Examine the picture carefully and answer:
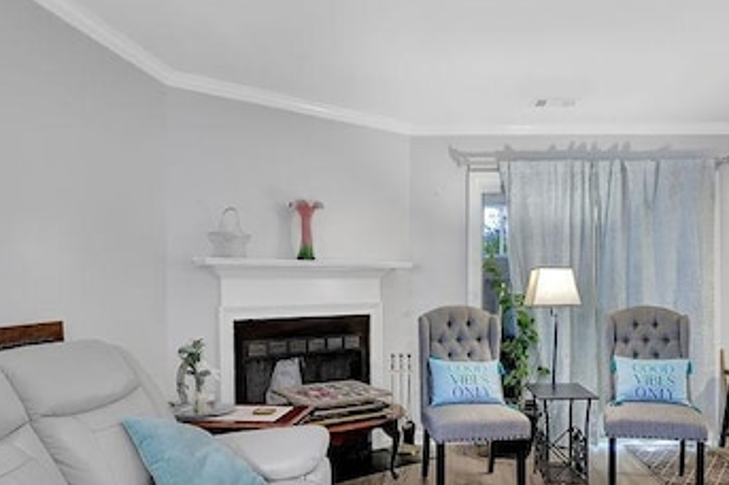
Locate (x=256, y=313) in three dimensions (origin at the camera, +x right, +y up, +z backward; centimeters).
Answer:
(-68, -47, -421)

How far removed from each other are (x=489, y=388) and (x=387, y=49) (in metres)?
2.09

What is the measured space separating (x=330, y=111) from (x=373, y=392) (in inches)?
77.2

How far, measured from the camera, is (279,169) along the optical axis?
4415mm

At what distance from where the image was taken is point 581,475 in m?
3.81

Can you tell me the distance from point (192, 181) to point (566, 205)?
103 inches

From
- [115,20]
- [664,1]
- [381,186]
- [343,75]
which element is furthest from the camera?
[381,186]

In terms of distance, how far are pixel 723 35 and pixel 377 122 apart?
244 centimetres

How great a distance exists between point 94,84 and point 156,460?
76.9 inches

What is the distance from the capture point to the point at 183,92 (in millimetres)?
4118

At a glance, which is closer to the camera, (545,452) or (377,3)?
(377,3)

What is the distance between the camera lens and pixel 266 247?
434 centimetres

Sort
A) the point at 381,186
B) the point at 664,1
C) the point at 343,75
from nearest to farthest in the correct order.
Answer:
the point at 664,1 → the point at 343,75 → the point at 381,186

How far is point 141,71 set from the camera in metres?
3.80

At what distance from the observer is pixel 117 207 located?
354 centimetres

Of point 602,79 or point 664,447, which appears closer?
point 602,79

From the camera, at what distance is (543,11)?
2.83 m

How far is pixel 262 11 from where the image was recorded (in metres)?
3.02

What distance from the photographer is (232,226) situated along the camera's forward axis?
412 centimetres

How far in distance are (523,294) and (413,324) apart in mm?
871

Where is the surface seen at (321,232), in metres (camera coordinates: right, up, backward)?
(-0.27, 0.06, -4.54)

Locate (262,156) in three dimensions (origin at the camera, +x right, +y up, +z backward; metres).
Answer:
(-0.65, 0.56, -4.36)

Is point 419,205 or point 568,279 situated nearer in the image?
point 568,279
